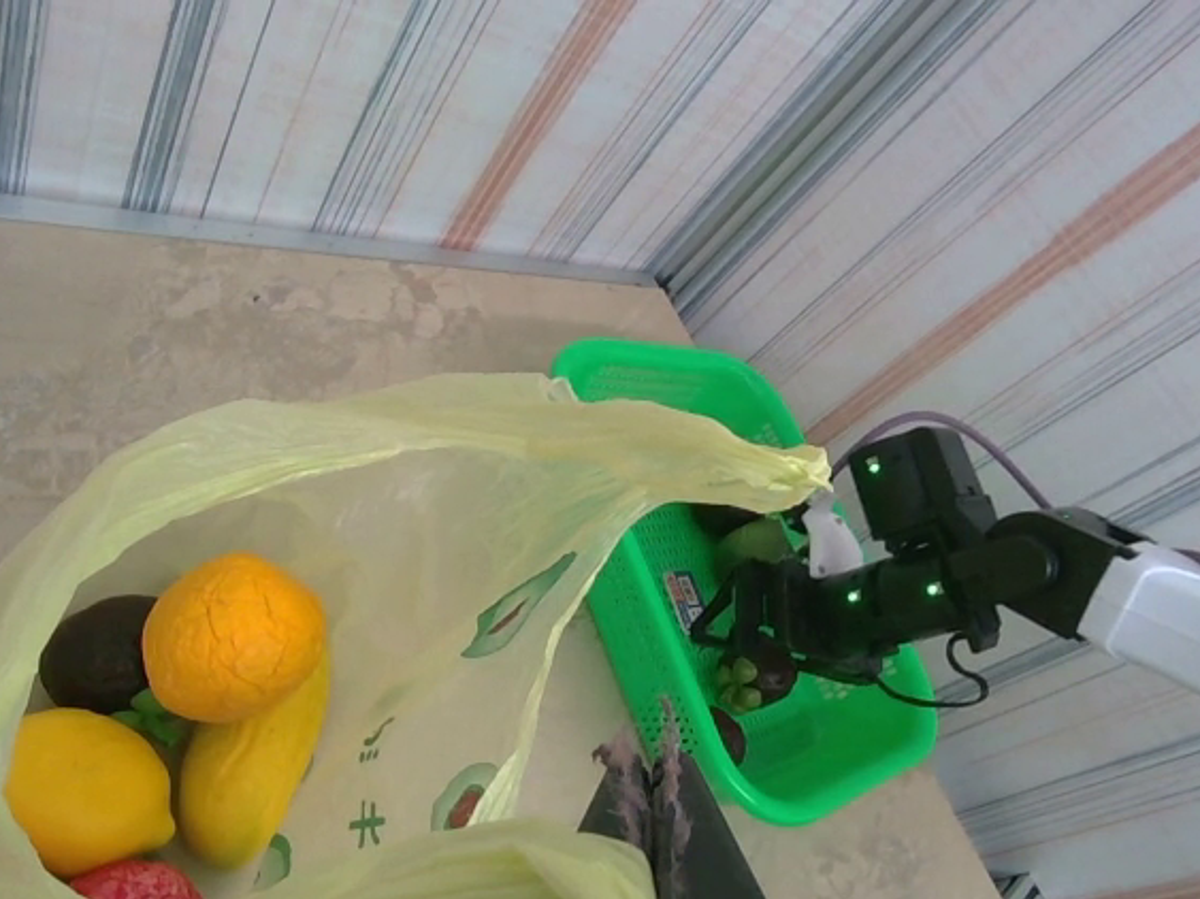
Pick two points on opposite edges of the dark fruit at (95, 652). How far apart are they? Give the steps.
True size ≈ 4.8 cm
Edge pixels: (91, 710), (99, 601)
Size in pixels = √((99 - 91)² + (710 - 601)²) = 109 px
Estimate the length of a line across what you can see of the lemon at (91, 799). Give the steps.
True size ≈ 6.6 cm
Edge pixels: (62, 709), (111, 861)
Size in pixels = √((111 - 62)² + (861 - 709)²) = 160 px
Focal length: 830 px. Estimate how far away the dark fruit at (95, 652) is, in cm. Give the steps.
Distance = focal length · true size / size in pixels = 830 · 4.8 / 109 = 36.6 cm
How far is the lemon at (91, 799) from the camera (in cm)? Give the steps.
Distance = focal length · true size / size in pixels = 830 · 6.6 / 160 = 34.2 cm
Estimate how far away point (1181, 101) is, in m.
0.645
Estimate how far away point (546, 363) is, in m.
0.742
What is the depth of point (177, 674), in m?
0.344
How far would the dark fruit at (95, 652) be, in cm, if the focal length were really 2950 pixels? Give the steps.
Distance = focal length · true size / size in pixels = 2950 · 4.8 / 109 = 129.9 cm
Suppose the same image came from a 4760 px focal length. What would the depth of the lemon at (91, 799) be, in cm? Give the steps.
Distance = focal length · true size / size in pixels = 4760 · 6.6 / 160 = 196.3 cm
